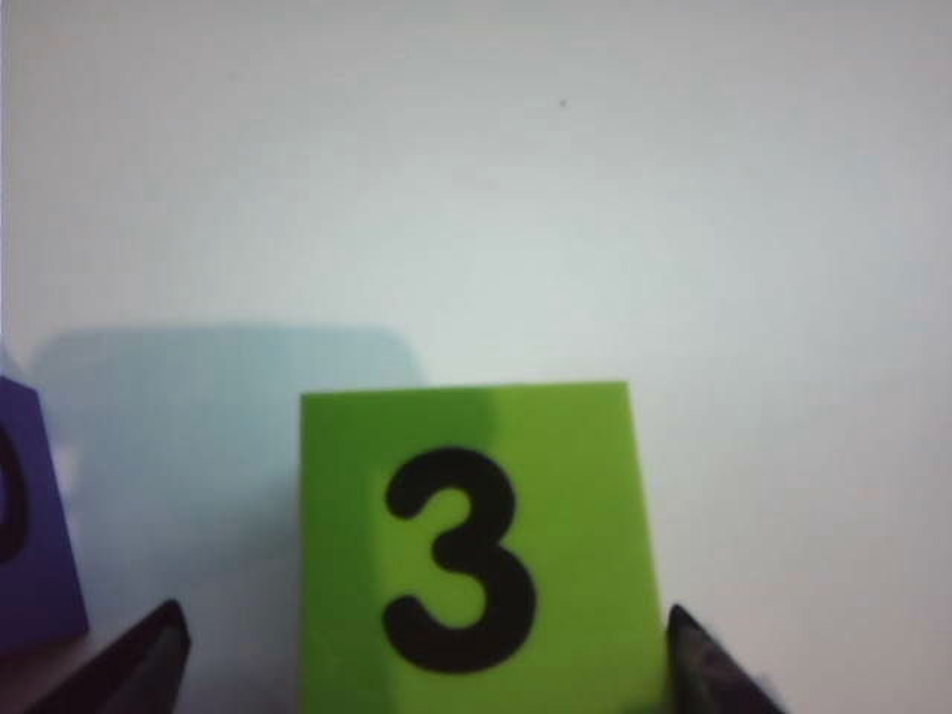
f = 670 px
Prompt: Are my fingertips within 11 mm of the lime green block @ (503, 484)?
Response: No.

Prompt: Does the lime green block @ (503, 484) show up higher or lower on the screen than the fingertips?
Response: Higher.

